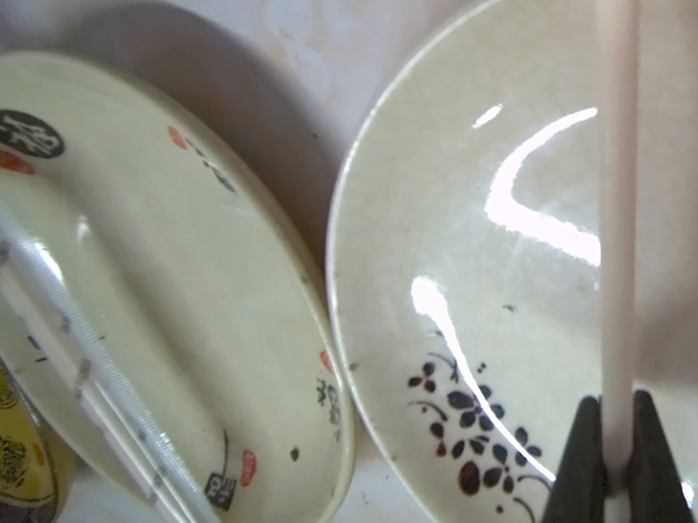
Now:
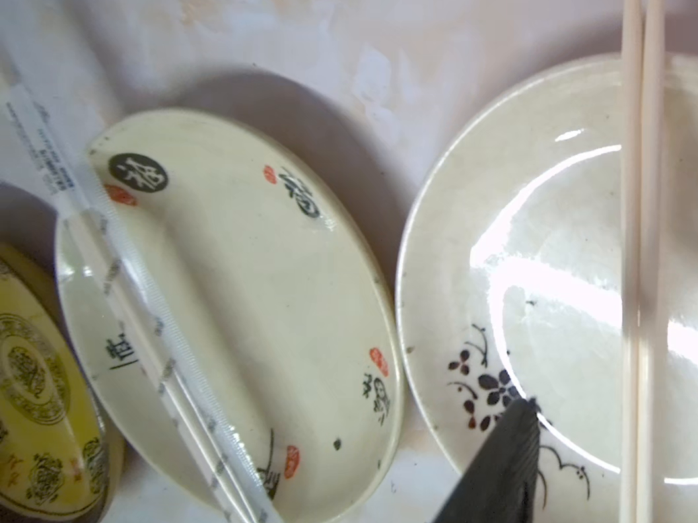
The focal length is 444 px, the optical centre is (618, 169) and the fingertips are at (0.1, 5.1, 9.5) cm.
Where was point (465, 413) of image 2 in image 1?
[432, 437]
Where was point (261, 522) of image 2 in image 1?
out of view
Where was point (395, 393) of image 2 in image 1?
[344, 411]
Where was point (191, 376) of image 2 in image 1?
[110, 379]
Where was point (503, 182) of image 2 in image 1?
[463, 151]
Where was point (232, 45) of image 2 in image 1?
out of view
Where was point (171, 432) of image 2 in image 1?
[99, 439]
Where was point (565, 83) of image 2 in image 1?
[538, 3]
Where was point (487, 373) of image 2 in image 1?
[459, 390]
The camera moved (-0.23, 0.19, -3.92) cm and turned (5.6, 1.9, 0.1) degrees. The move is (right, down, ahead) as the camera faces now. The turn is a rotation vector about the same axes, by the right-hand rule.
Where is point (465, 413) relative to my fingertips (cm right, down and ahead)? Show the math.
Same point in image 1: (432, 437)
Lens distortion: small
Without the rotation = (432, 437) rotated by (-5.6, -1.9, -0.1) degrees = (401, 505)
Disparity in y = 505 - 413 = 92 px
Pixels from centre = 505 - 169 = 336 px
Depth = (focal length * move down - pixels from centre * move ahead) / disparity = (444 * 0.19 - 336 * (-3.92)) / 92 = (84.36 - (-1317.12)) / 92 = 1401.48 / 92 = 15.2 cm
Right of the camera ~ -5.2 cm
Down from the camera ~ 7.8 cm
From the fingertips = (right, down, depth) - fingertips = (-5.2, 7.8, 15.2) - (0.1, 5.1, 9.5) = (-5.3, 2.7, 5.7) cm
If I closed now, would that point be between the fingertips? no
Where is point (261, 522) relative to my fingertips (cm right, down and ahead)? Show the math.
Same point in image 1: out of view, so can't triangulate
Estimated depth ~ 16.8 cm
Right of the camera ~ -13.5 cm
Down from the camera ~ 12.5 cm
From the fingertips = (right, down, depth) - fingertips = (-13.5, 12.5, 16.8) - (0.1, 5.1, 9.5) = (-13.6, 7.4, 7.3) cm
If I closed now, would that point be between the fingertips? no
